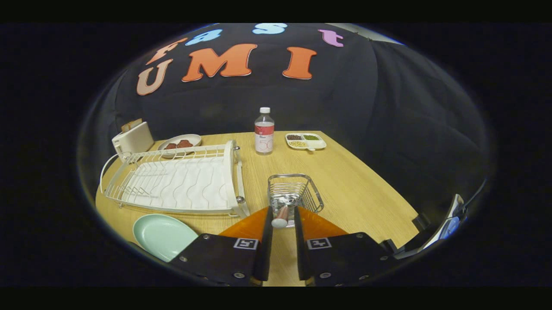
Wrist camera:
Prompt: distance camera the table at (344, 172)
Answer in inches. Digits only.
Response: 17

Prompt: Say whether the spot at (302, 157) sits closer to the lens than the spot at (215, 167) does. Answer yes or no.
Response: no

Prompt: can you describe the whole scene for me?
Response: a light wooden table stands in front of a dark backdrop with colorful letters on it. on the table there's a white dish rack, a light green dish, a clear bottle with a white cap, a small wire basket and a couple of pale dishes with things in them. the gripper's black and orange fingers reach in from the bottom.

Prompt: what is distance of the spot at (333, 201) to the camera
Answer in inches. Digits only.
Response: 13

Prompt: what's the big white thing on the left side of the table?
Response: it's a white dish rack.

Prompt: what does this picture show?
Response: it's a fisheye view of a gripper reaching over a wooden table with a dish rack, a bottle, a wire basket and some dishes on it.

Prompt: If I'm looking through this camera, how far away is the rack at (181, 183), in inches? Digits only.
Response: 13

